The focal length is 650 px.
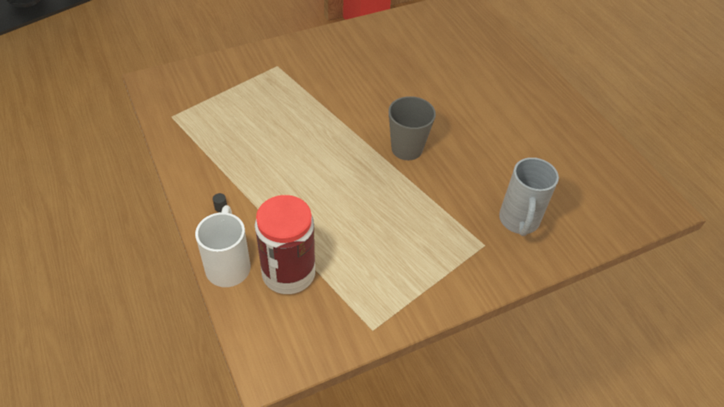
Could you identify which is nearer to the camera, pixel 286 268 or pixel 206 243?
pixel 286 268

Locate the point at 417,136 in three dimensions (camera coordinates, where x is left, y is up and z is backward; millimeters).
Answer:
(-93, 112, -1079)

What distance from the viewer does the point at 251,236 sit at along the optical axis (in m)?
1.02

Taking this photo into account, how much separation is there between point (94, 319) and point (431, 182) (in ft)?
3.25

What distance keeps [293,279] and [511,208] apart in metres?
0.36

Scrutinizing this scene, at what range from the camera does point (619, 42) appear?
2.43 metres

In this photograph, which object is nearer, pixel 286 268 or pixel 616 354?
pixel 286 268

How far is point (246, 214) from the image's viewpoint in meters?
1.04

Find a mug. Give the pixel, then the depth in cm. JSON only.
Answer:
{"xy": [526, 197], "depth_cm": 97.7}

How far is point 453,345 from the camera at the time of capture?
5.277 feet

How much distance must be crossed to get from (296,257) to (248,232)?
172 mm

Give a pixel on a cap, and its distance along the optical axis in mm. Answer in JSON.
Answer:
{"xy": [219, 202], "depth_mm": 1027}

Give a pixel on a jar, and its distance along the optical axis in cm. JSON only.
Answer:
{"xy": [286, 244], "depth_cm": 85.5}

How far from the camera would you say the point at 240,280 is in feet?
3.15

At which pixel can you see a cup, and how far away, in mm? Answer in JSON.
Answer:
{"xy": [410, 116], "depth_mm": 1134}

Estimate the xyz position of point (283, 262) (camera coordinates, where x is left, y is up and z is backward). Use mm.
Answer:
(108, -81, -883)

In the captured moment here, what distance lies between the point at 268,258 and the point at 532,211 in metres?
0.39

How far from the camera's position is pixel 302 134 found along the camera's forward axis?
1.16 m

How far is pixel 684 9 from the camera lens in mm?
2588

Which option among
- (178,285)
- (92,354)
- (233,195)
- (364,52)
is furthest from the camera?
(178,285)

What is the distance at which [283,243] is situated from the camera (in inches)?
33.66
